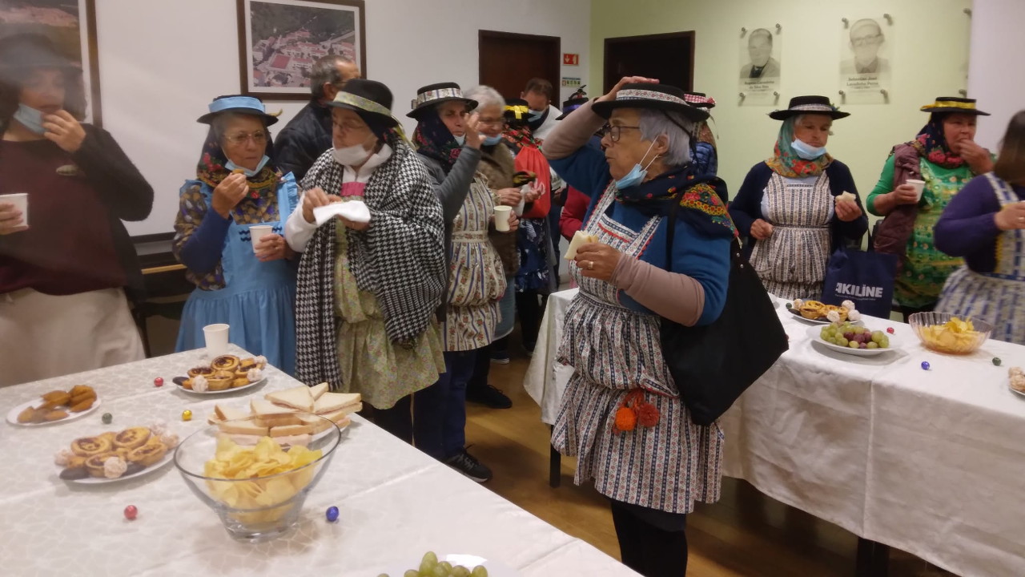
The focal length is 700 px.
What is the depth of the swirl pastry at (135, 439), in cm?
130.3
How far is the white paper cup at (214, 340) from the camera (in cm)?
182.0
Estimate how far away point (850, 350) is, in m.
2.137
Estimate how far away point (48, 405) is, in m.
1.521
